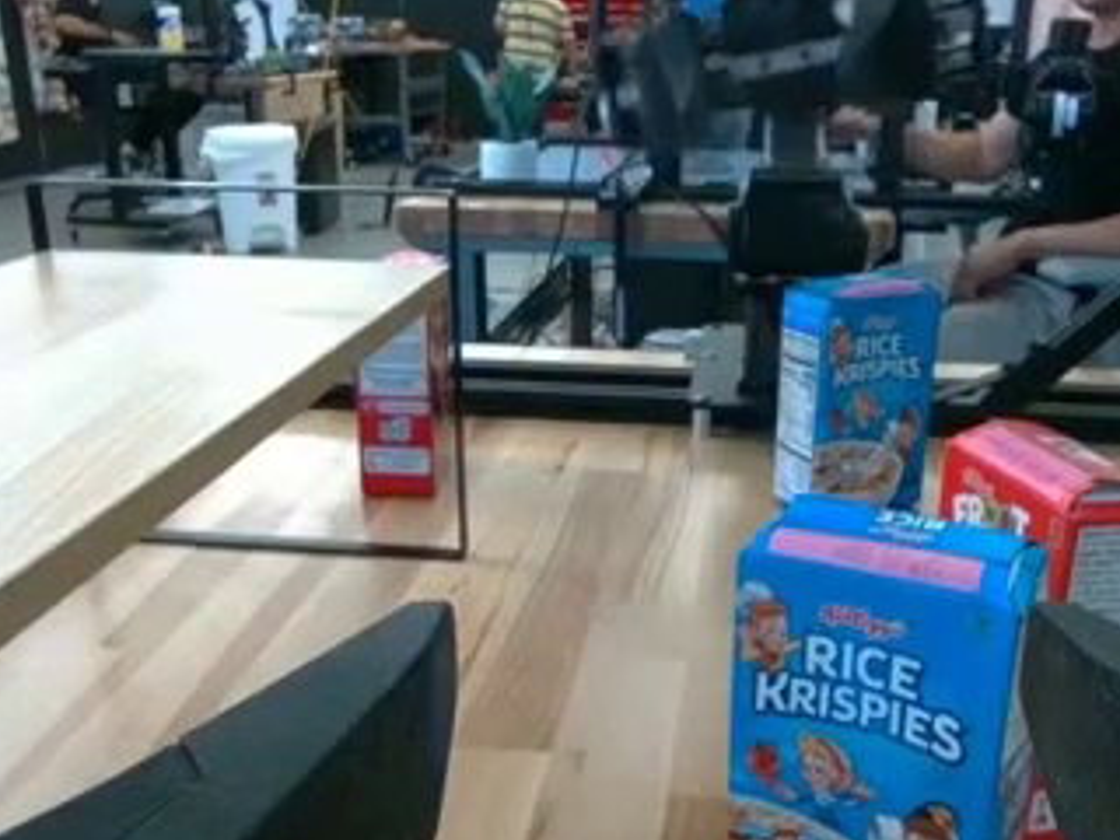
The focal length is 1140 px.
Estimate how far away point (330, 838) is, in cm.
7.5
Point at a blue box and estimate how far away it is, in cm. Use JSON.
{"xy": [880, 750], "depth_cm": 29.4}
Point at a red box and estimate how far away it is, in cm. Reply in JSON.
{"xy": [414, 386], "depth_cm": 63.2}
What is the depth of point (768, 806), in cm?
31.8
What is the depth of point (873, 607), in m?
0.28
